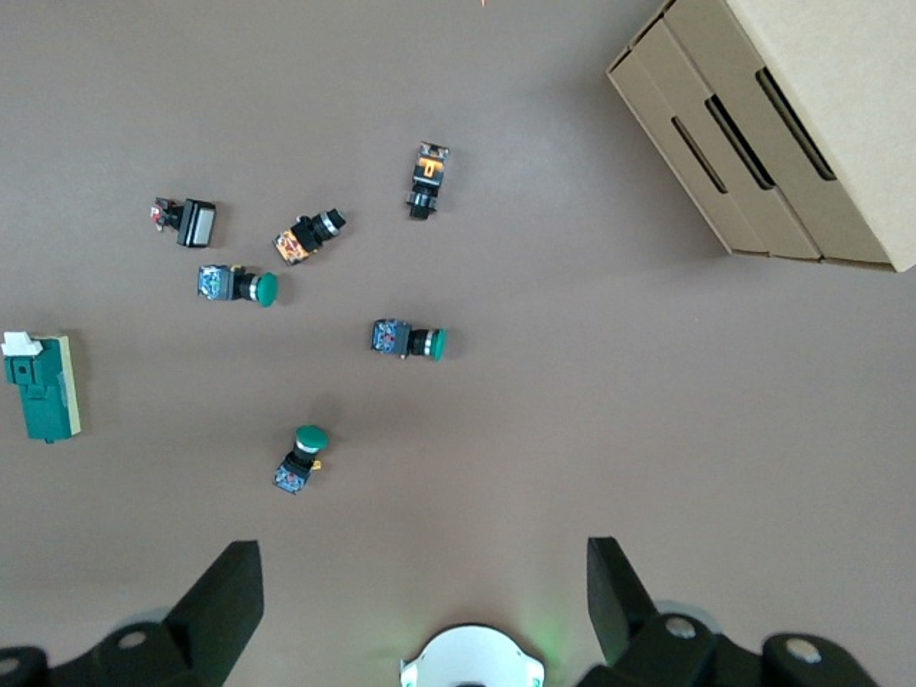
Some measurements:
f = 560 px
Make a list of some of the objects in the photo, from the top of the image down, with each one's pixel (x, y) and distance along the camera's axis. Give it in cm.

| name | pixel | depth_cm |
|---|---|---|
| beige drawer cabinet | [790, 125] | 36.4 |
| teal plastic device | [42, 369] | 61.5 |

